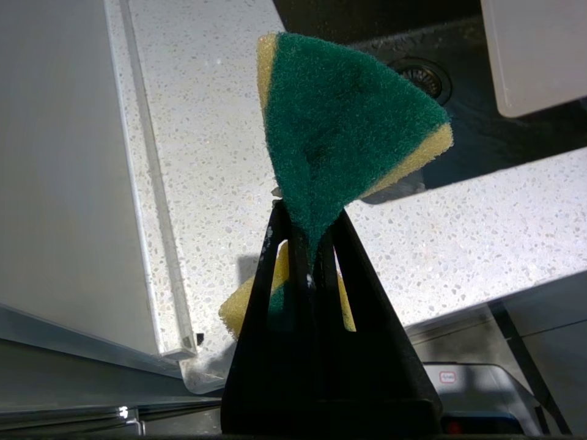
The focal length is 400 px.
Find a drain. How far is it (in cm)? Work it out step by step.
Location: (419, 71)
Endpoints: (402, 58), (450, 93)
Apparent size = sqrt((450 - 402)^2 + (93 - 58)^2) = 59 px
Real size: about 10.3 cm
Depth = focal length * real size / apparent size = 400 * 10.3 / 59 = 69.8 cm
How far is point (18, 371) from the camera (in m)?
0.159
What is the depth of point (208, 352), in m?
0.288
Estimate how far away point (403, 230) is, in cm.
32.1
